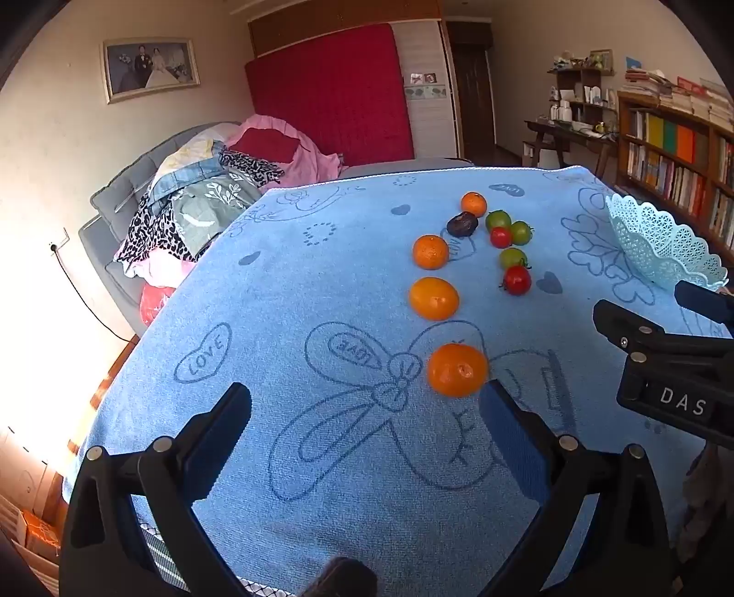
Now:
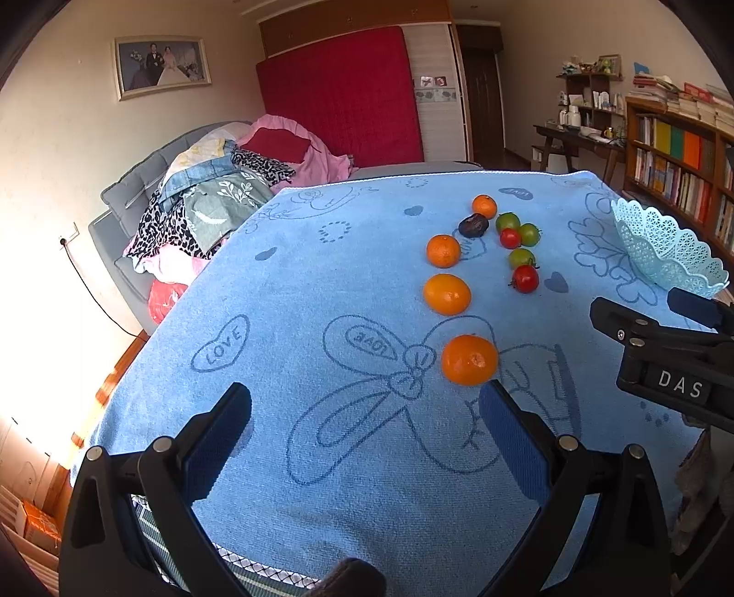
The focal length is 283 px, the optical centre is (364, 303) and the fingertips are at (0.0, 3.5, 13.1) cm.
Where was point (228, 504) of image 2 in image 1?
[212, 518]
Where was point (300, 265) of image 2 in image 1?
[284, 269]
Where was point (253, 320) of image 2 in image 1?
[235, 328]
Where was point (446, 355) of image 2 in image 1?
[432, 365]
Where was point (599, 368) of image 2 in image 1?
[596, 374]
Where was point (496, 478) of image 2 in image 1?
[486, 494]
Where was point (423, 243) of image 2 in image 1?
[410, 243]
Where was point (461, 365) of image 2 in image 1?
[448, 375]
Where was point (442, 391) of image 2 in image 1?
[429, 402]
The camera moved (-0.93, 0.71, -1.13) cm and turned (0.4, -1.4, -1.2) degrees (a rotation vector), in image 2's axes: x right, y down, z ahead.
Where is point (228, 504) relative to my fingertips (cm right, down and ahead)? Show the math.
Match in image 1: (212, 518)
Lens distortion: too large to triangulate
Estimated depth ≈ 14.3 cm
Right of the camera ≈ -9.5 cm
Down from the camera ≈ 14.0 cm
Offset = (right, down, depth) - fingertips = (-9.5, 14.0, 14.3) - (0.0, 3.5, 13.1) = (-9.5, 10.5, 1.2) cm
Would the fingertips close on that exact spot? no
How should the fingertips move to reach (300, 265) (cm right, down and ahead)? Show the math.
Match in image 1: (284, 269)
Lens distortion: small
Without the rotation = (284, 269) rotated by (-0.4, 1.4, 1.2) degrees = (292, 270)
Disparity in x = 292 - 300 = -8 px, too small to triangulate
Estimated depth ≈ 36.0 cm
Right of the camera ≈ -8.3 cm
Down from the camera ≈ -5.0 cm
Offset = (right, down, depth) - fingertips = (-8.3, -5.0, 36.0) - (0.0, 3.5, 13.1) = (-8.3, -8.5, 22.9) cm
Would the fingertips close on that exact spot? no
